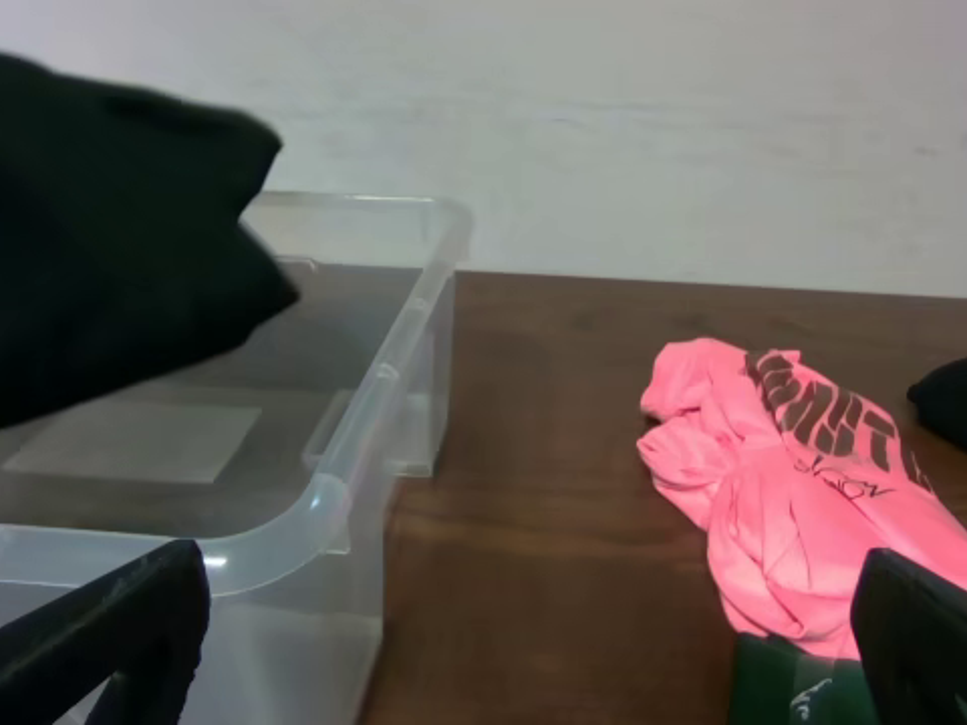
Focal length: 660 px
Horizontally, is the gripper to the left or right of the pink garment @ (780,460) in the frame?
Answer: left
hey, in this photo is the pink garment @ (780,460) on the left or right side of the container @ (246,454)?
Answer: right
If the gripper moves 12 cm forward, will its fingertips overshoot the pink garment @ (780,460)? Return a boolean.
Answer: false
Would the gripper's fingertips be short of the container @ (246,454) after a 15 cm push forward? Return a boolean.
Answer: true
